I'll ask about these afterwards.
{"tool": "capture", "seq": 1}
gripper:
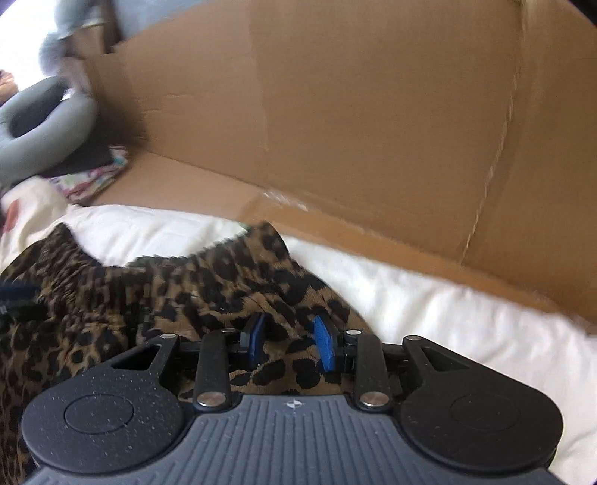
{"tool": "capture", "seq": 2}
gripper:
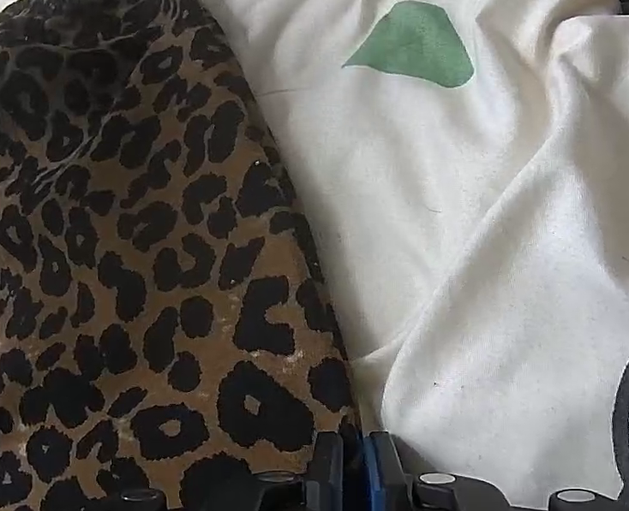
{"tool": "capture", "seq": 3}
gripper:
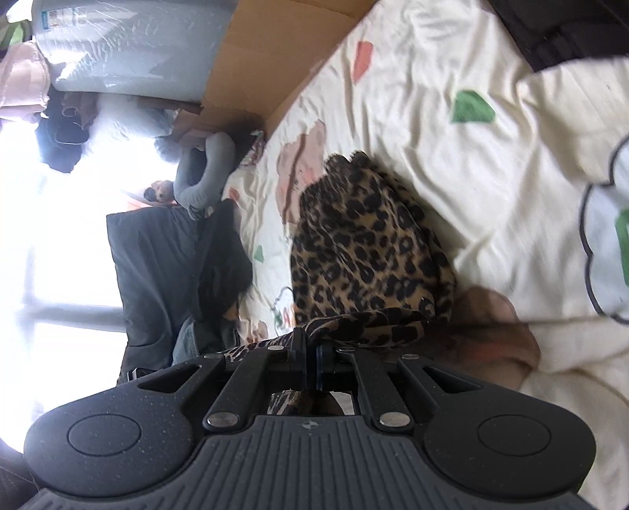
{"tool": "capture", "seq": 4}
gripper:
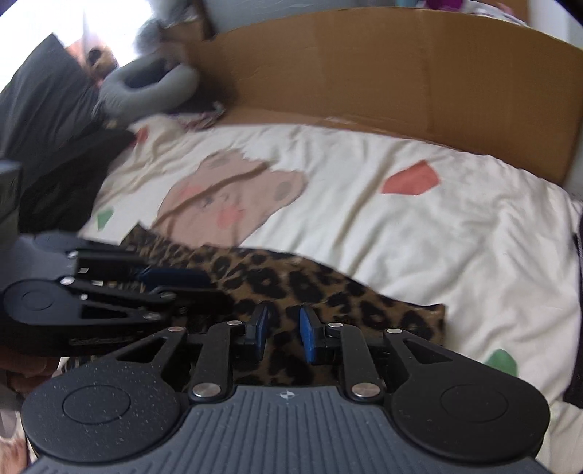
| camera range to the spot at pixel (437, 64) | 253 mm |
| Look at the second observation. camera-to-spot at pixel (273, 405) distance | 173 mm |
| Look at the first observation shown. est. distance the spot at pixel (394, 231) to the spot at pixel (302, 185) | 106 mm |
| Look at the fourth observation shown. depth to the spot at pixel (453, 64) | 235 mm |
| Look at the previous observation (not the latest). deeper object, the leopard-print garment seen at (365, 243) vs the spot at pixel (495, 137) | the leopard-print garment seen at (365, 243) |
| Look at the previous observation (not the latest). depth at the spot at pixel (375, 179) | 290 mm |
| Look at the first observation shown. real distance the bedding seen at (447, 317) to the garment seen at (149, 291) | 201 mm |
